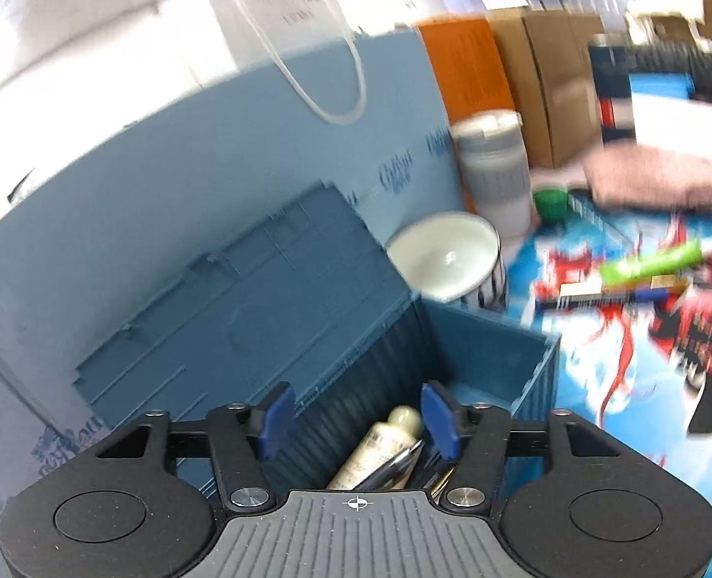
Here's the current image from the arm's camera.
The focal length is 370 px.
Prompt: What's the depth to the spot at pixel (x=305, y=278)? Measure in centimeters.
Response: 22.2 cm

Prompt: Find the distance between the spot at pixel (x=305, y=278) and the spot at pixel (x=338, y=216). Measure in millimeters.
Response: 47 mm

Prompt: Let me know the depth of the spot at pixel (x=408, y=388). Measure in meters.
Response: 0.267 m

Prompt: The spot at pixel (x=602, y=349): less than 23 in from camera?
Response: yes

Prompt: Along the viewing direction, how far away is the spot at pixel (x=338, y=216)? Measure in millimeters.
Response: 237 mm

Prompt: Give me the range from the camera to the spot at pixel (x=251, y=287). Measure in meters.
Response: 0.206 m

